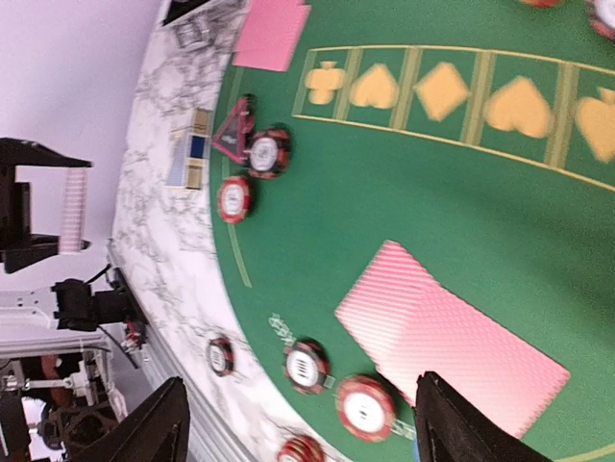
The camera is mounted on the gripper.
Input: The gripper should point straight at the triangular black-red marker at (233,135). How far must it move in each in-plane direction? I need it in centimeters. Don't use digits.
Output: six centimetres to the left and four centimetres up
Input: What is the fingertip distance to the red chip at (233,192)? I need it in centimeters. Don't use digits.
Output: twenty-one centimetres
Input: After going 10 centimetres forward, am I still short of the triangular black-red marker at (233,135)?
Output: yes
